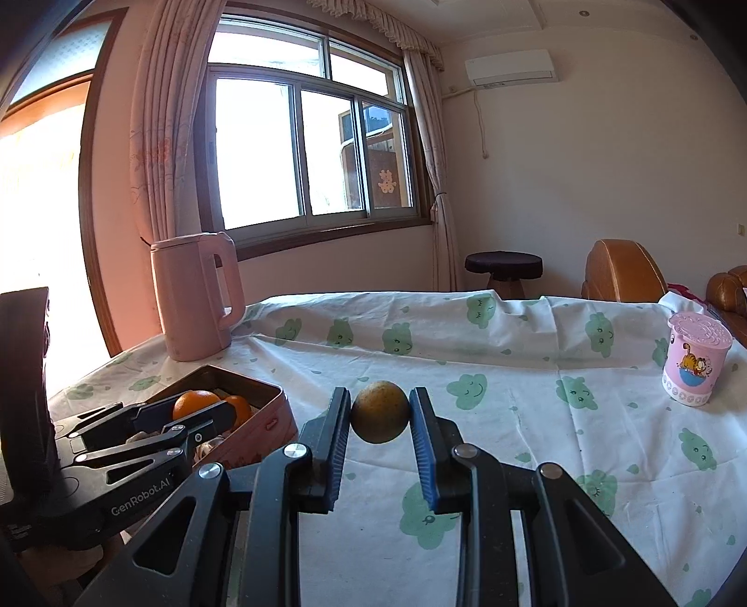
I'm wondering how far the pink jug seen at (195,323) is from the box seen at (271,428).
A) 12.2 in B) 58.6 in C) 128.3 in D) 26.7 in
A
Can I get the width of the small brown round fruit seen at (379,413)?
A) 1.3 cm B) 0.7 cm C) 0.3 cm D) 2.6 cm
D
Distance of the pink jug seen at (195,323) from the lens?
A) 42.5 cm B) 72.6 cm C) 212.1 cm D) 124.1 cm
A
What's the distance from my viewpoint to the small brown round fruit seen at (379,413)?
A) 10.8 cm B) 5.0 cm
A
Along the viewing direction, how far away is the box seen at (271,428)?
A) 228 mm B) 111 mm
A
